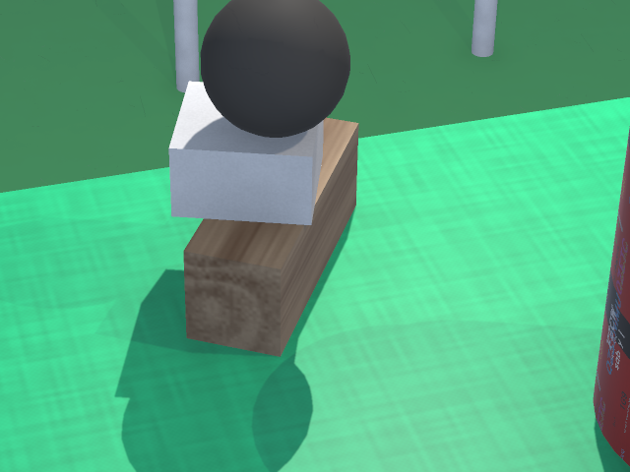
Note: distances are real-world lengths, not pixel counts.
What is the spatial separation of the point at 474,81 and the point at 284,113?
1.72 m

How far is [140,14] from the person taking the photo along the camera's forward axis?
91.37 inches

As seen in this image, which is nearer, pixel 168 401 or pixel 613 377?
pixel 613 377

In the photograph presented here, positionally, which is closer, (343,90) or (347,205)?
(343,90)

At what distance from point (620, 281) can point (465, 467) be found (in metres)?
0.07

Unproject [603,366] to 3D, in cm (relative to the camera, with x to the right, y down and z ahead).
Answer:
(7.8, 3.5, 47.8)

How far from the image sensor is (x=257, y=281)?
19.90 inches

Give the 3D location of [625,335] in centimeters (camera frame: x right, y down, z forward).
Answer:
(8.0, 2.6, 45.9)

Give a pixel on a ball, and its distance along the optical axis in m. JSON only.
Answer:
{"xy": [275, 65], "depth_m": 0.484}

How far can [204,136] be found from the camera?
513 mm

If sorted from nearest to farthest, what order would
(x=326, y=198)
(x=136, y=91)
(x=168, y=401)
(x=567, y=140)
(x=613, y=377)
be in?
(x=613, y=377), (x=168, y=401), (x=326, y=198), (x=567, y=140), (x=136, y=91)

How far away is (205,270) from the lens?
1.669 ft

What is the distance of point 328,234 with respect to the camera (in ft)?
1.81

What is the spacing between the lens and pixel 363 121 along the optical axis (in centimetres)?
210.8

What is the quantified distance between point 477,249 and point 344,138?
56 mm

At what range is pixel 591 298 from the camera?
21.42 inches

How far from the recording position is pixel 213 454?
48.4 cm

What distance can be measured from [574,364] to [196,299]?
0.11 m
